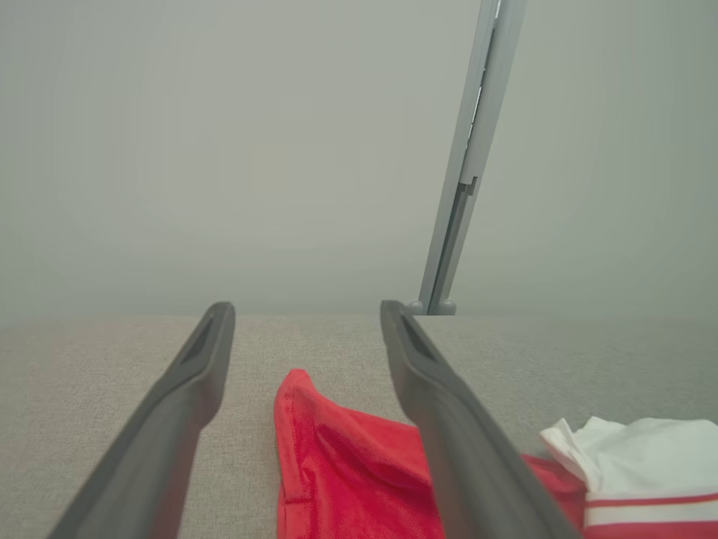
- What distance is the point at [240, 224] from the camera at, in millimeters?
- The point at [240, 224] sits about 658 mm away.
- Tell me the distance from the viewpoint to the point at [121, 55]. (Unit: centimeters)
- That's 51.3 cm.
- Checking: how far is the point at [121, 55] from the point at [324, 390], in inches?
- ~22.4 in
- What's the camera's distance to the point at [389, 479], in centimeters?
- Looks like 22.4 cm.
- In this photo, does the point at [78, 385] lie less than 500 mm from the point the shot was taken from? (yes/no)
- yes
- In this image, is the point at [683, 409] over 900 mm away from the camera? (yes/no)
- no
